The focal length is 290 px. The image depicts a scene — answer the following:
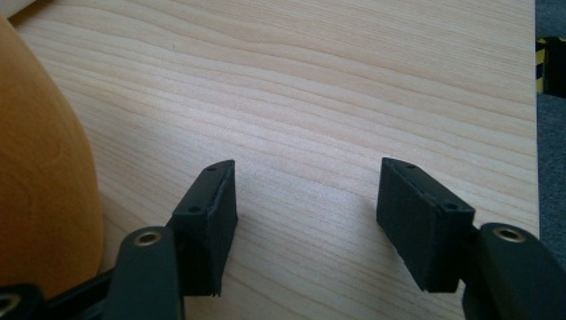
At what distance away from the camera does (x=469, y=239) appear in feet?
0.22

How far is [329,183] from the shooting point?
123 mm

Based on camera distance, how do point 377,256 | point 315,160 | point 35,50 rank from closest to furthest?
point 377,256, point 315,160, point 35,50

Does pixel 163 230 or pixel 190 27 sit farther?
pixel 190 27

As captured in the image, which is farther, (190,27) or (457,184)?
(190,27)

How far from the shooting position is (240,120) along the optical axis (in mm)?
141

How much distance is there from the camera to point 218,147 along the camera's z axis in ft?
0.44

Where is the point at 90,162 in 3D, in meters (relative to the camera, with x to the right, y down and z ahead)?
(-0.055, 0.001, 0.083)

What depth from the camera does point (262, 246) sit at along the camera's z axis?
0.11 meters

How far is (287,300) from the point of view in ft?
0.33

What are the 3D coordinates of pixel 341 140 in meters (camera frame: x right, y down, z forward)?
(0.027, -0.009, 0.134)

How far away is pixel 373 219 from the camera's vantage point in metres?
0.12

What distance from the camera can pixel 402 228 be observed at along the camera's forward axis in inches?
3.16

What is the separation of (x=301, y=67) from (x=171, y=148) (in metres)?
0.08

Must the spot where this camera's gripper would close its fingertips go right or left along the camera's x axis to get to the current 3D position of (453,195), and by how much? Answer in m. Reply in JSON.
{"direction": "right", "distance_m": 0.033}

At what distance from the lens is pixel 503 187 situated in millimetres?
121

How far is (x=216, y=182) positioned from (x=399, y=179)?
5.1cm

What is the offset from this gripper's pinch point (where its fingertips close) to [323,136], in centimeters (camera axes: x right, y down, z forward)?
(1.0, -1.7, 2.3)

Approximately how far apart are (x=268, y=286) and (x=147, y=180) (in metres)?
0.07

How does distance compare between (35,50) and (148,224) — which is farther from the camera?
(35,50)

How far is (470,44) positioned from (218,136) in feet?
0.51

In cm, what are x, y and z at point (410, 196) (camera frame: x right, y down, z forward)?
(3.4, 1.0, 7.6)

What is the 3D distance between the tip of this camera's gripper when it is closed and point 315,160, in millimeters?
19

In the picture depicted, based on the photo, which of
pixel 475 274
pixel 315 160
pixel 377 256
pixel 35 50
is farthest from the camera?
pixel 35 50

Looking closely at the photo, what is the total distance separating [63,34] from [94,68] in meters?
0.04

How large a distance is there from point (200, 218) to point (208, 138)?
0.08 m

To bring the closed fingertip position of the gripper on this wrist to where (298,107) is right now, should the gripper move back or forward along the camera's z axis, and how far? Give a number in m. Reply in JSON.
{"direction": "forward", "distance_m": 0.033}
